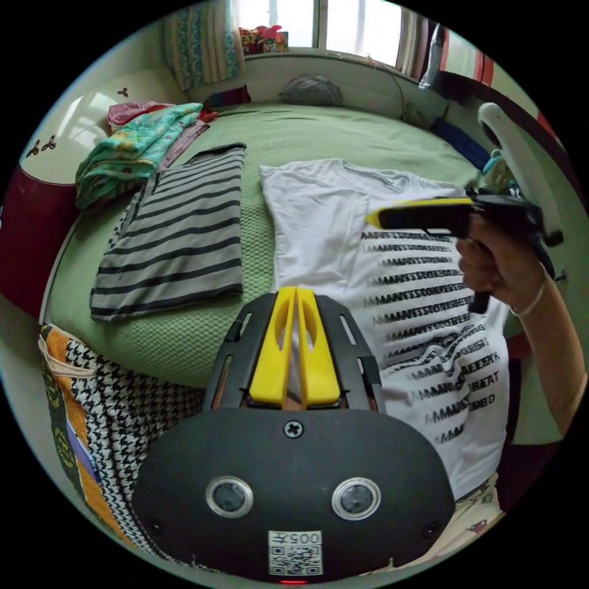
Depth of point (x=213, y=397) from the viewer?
2.4 inches
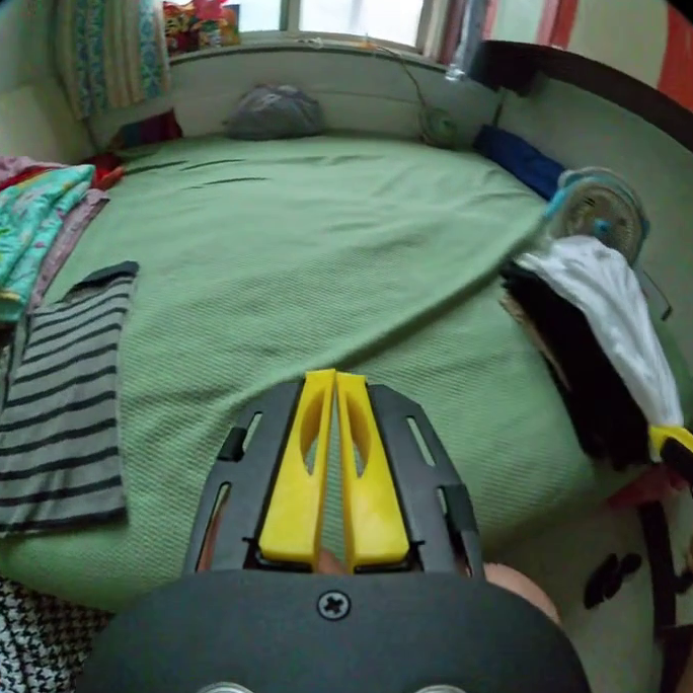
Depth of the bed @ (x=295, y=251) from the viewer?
21.1 inches
